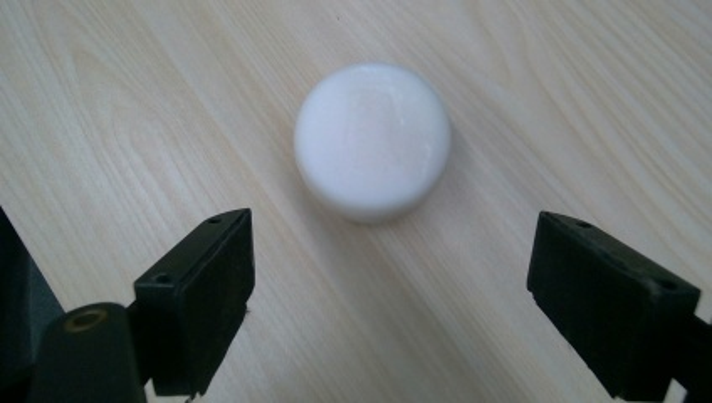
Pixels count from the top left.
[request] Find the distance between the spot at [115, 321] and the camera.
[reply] 0.060 metres
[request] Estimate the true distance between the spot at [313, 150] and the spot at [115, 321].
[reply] 0.096 metres
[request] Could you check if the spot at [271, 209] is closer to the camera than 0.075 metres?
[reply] No
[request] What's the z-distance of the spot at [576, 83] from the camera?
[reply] 0.186 metres
